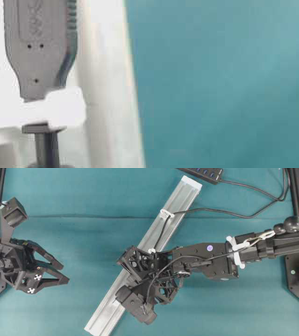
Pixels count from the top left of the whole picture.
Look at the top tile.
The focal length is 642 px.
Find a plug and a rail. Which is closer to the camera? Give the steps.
Plug: at (41, 31), depth ≈ 11.8 cm
Rail: at (99, 60), depth ≈ 19.6 cm
Comparison: 11.8 < 19.6
Answer: plug
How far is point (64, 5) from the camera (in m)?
0.117
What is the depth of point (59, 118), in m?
0.123
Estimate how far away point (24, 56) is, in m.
0.119
